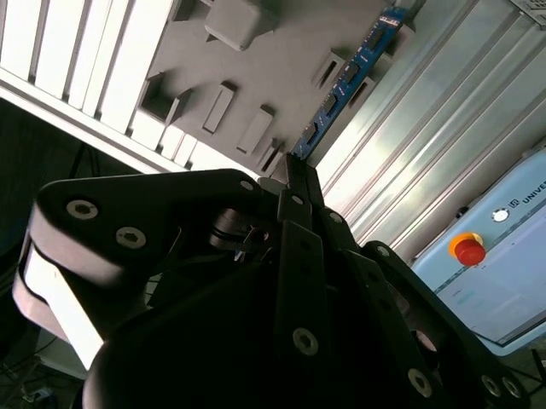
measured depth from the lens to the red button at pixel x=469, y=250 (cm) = 36.3
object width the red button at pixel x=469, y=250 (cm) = 2.9
